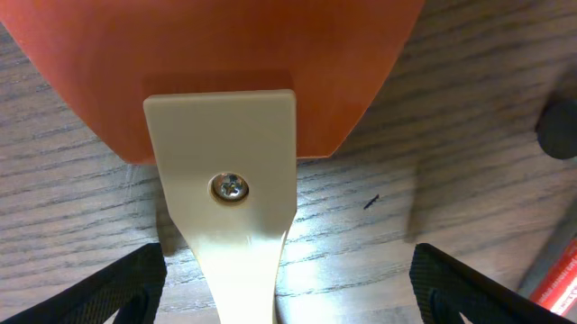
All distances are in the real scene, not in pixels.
Q: What is the direct line distance between point <381, 220> and point <141, 216>?
A: Approximately 80 millimeters.
Q: Give an estimate of the distance between point <145, 98> and point <171, 121>.
A: Approximately 8 millimeters.
Q: Let me know how far beyond point <297, 115> point <141, 216> sits along the viewing direction.
A: Approximately 29 millimeters.
